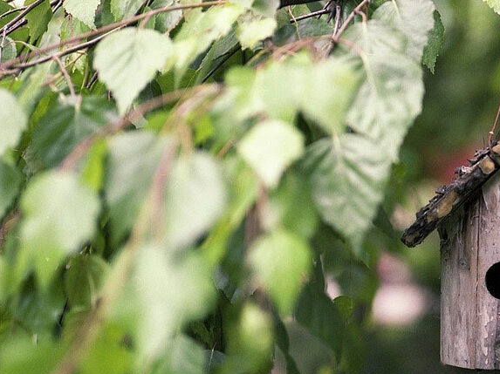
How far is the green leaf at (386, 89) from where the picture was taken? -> Approximately 0.713 meters.
